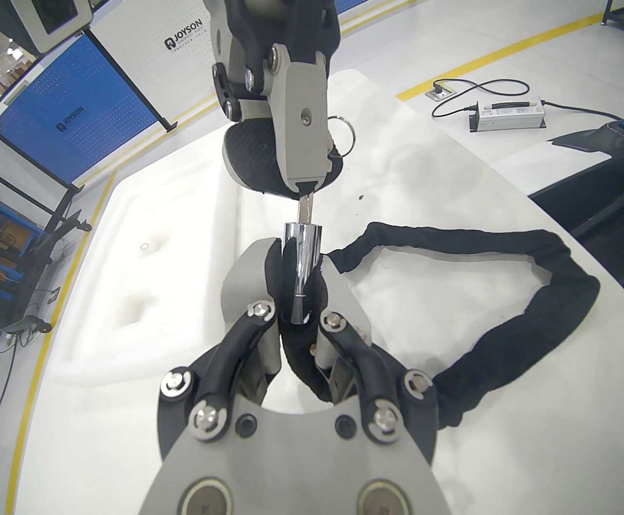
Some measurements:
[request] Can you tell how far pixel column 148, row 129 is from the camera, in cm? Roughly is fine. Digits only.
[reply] 266
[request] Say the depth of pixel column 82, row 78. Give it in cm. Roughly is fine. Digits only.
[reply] 208
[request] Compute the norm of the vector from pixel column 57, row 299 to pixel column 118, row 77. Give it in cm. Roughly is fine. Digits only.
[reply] 221
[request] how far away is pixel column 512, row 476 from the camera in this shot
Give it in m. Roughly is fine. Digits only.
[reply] 0.12
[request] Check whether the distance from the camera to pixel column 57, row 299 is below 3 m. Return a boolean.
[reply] true
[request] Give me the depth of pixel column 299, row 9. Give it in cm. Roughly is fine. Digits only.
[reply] 8
